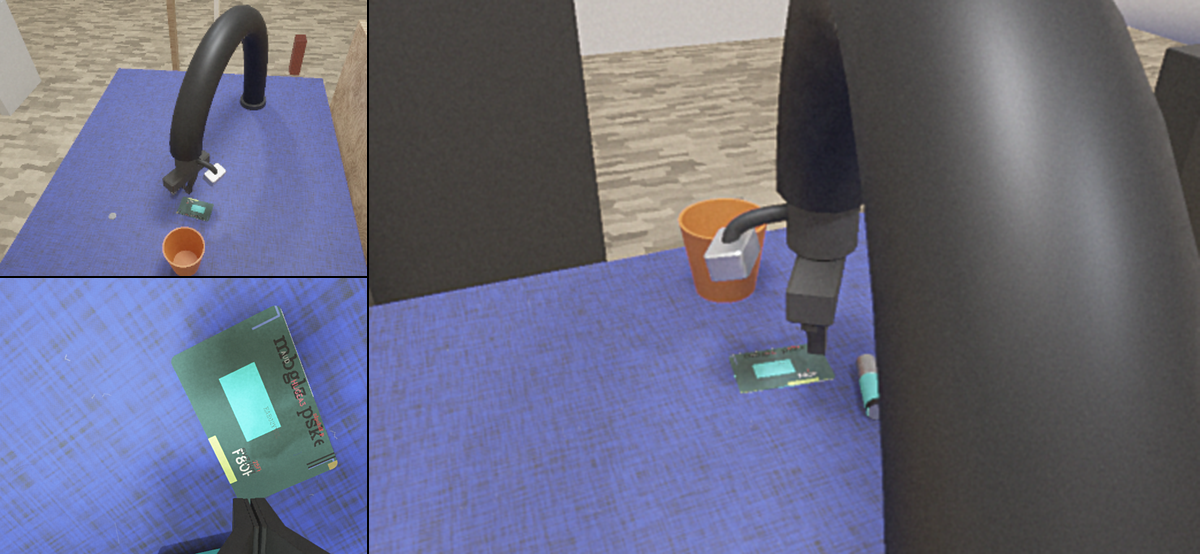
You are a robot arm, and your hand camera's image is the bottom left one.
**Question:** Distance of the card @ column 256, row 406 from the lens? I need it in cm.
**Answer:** It's 12.1 cm away.

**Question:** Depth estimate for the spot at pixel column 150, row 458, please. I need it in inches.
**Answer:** The camera is 5.1 in from the spot at pixel column 150, row 458.

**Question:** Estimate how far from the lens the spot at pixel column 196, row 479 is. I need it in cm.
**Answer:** I'd estimate 13.2 cm.

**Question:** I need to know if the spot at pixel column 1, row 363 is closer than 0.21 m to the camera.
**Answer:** Yes.

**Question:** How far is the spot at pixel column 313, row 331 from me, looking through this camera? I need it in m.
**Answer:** Estimated at 0.114 m.

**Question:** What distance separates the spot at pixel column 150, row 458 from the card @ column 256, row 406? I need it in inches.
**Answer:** Best guess: 2.3 in.

